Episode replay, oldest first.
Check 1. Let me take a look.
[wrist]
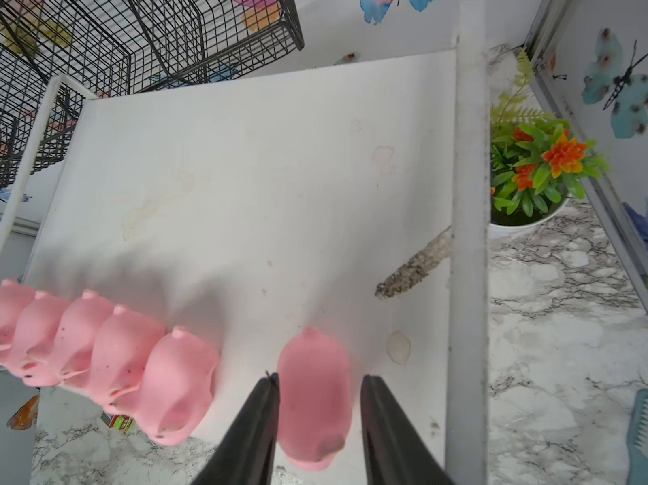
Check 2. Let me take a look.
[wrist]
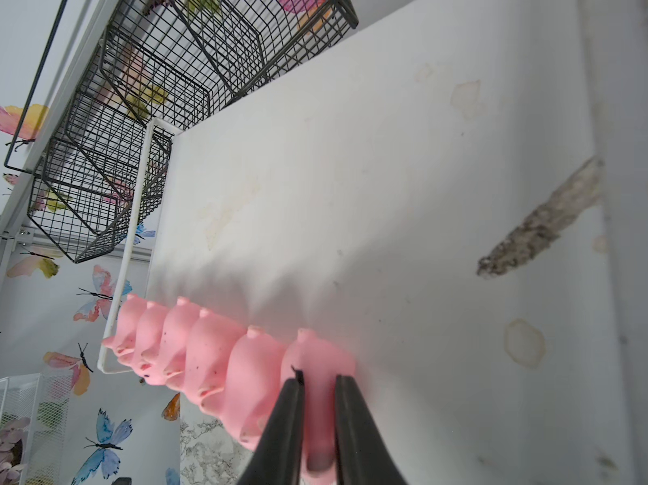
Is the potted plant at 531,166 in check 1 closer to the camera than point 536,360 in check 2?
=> no
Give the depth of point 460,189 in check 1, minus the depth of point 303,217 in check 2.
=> -4.2 centimetres
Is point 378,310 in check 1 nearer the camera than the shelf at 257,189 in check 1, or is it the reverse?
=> point 378,310 in check 1
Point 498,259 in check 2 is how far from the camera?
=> 9.3 centimetres
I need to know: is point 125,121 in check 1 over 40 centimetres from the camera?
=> no
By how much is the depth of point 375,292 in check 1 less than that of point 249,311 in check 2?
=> 2.8 centimetres
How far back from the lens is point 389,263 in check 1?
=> 12.7 centimetres
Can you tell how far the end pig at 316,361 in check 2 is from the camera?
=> 9.7 centimetres
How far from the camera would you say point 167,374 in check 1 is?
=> 11.5 centimetres
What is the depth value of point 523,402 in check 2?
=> 8.2 centimetres
